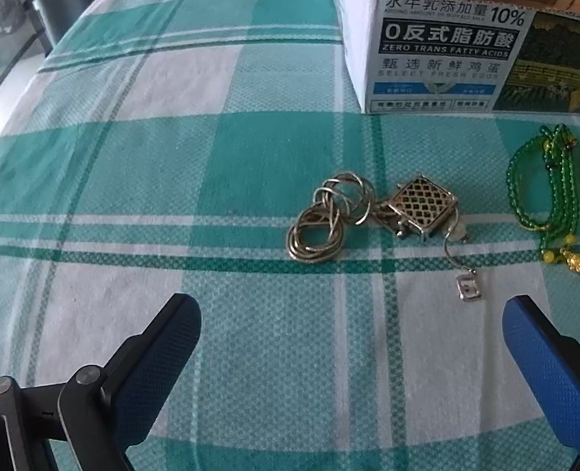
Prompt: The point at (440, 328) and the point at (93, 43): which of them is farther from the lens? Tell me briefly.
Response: the point at (93, 43)

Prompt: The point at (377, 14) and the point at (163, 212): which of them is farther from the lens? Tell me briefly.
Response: the point at (163, 212)

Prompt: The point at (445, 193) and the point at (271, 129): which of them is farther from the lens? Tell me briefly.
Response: the point at (271, 129)

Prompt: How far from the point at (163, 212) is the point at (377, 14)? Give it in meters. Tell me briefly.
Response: Looks like 0.143 metres.

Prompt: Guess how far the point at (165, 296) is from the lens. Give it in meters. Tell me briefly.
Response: 0.156 metres from the camera.

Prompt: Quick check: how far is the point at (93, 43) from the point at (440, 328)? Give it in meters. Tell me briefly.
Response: The distance is about 0.357 metres.

